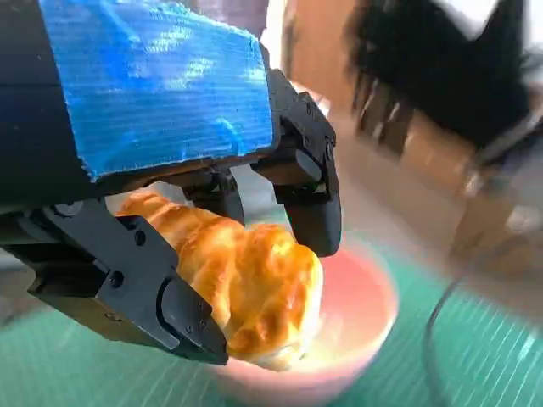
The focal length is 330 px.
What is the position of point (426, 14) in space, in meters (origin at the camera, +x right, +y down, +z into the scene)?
(0.508, -0.622, 1.072)

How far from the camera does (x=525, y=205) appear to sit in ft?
3.509

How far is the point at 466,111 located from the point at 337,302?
98.7cm

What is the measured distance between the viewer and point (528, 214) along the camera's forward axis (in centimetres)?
107.7

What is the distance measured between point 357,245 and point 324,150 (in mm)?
230

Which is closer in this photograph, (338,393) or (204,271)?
(204,271)

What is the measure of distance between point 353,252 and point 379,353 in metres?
0.102

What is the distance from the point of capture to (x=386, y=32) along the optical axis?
1.167 m

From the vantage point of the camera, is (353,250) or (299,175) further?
(353,250)

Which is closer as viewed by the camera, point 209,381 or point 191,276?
point 191,276

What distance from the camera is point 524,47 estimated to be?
0.909 m

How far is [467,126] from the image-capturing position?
3.478 ft

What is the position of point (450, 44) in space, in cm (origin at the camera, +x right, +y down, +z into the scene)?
(56.8, -50.7, 103.6)

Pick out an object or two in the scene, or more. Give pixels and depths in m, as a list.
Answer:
- bread (241, 287): 0.120 m

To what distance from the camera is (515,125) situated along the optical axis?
981 millimetres

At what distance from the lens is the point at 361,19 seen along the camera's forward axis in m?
1.244

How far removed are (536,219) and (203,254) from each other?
131.1 cm

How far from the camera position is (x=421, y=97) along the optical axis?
1.147 metres
